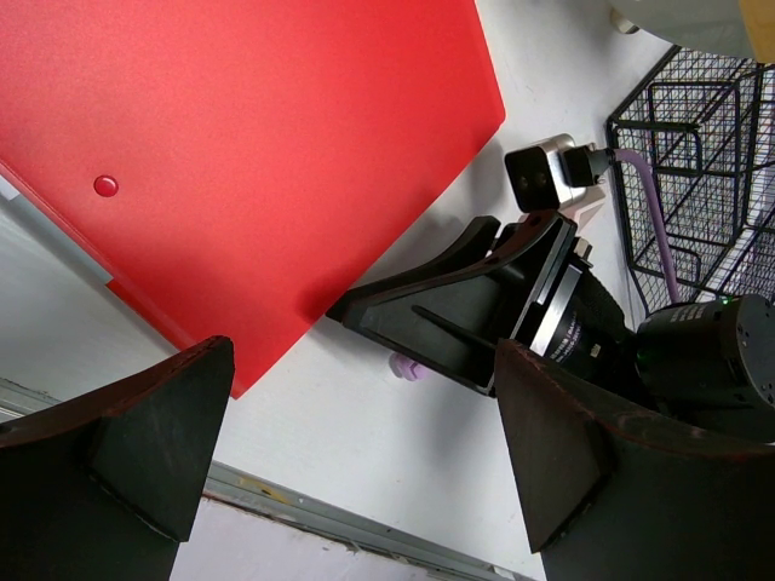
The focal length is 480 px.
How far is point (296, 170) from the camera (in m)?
0.226
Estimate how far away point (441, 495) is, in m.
0.432
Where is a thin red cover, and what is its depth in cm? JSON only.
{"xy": [275, 136], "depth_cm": 21.5}
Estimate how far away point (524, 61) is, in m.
0.314
